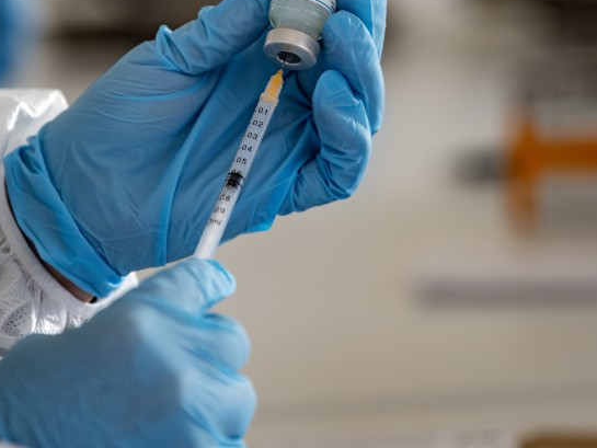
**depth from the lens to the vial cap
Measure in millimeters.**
499 mm

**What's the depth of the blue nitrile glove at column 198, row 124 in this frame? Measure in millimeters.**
544 mm

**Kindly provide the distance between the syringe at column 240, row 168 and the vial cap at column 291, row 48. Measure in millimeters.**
53 mm

